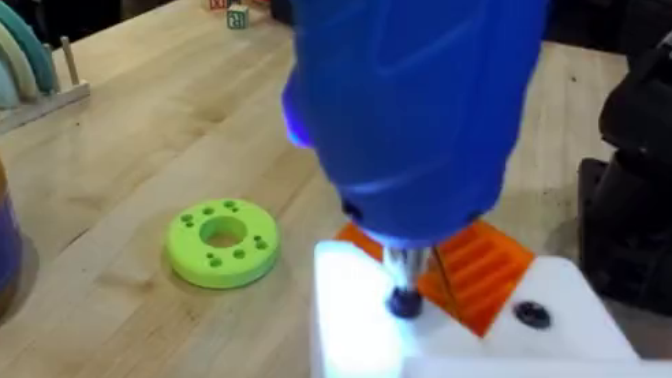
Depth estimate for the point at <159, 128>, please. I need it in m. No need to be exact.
0.54
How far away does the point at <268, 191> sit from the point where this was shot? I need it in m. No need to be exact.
0.47
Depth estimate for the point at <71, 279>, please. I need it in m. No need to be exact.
0.36
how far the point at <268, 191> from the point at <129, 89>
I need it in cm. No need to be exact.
27
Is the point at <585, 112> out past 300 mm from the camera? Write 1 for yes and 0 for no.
1
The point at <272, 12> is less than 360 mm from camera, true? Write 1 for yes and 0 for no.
0
